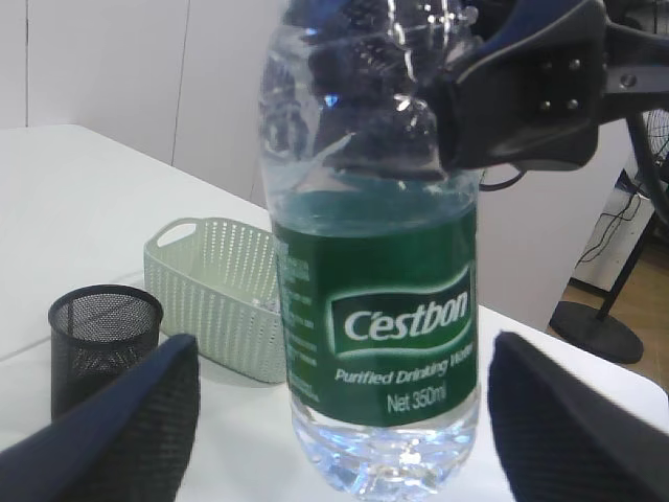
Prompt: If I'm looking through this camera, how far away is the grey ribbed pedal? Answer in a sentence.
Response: I can't find the grey ribbed pedal in this picture.

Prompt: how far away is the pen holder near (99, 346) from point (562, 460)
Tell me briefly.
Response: Around 361 millimeters, point to point.

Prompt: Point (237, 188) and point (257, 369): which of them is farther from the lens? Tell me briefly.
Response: Probably point (237, 188).

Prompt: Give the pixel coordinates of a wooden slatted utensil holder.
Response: There isn't a wooden slatted utensil holder in this view.

